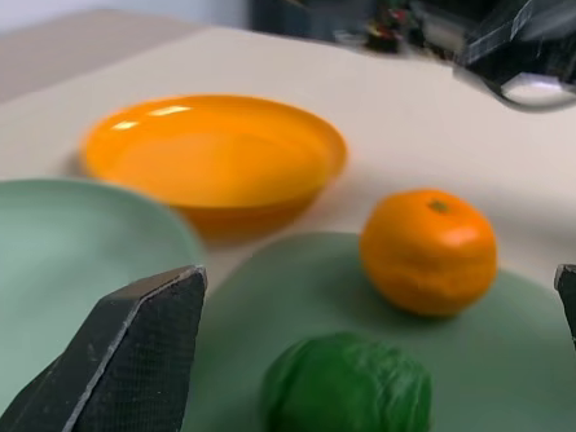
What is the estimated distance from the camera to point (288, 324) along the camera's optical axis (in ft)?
0.800

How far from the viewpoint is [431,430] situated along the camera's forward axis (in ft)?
0.628

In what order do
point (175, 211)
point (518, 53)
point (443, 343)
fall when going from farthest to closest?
point (175, 211) > point (443, 343) > point (518, 53)

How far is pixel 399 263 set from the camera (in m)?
0.240

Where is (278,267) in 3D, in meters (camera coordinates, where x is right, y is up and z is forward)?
(-0.005, -0.028, 0.282)

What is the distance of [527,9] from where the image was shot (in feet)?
0.573

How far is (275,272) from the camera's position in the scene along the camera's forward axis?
277mm

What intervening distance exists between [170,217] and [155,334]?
21.5 centimetres

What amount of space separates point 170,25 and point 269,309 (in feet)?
2.101

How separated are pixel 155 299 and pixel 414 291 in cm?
17.9

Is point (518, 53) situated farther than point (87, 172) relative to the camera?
No

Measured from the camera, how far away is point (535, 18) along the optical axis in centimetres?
17.6

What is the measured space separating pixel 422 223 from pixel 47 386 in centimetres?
20.2

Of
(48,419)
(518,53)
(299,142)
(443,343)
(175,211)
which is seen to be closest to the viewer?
(48,419)

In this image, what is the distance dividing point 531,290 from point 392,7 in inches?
6.46

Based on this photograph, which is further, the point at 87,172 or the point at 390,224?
the point at 87,172

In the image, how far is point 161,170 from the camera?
1.236ft

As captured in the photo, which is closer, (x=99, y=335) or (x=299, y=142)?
(x=99, y=335)

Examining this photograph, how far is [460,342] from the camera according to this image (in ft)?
0.761

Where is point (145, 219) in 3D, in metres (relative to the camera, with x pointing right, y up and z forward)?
(-0.080, -0.002, 0.299)

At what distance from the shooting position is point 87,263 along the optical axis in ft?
0.914

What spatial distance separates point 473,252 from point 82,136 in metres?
0.329

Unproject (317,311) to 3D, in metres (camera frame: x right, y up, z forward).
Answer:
(0.015, -0.047, 0.251)
